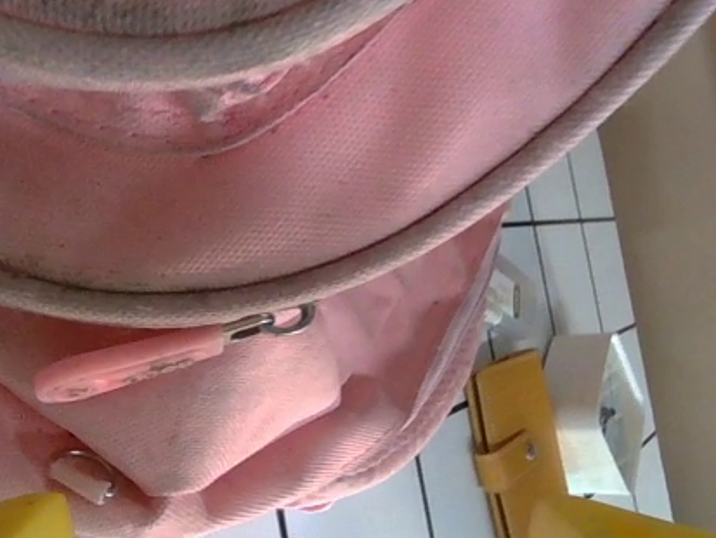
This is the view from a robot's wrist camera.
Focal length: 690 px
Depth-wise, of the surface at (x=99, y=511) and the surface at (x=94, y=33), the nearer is the surface at (x=94, y=33).
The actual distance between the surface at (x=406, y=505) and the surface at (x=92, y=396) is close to 0.249 m.
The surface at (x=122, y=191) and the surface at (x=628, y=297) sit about 0.637 m from each other.
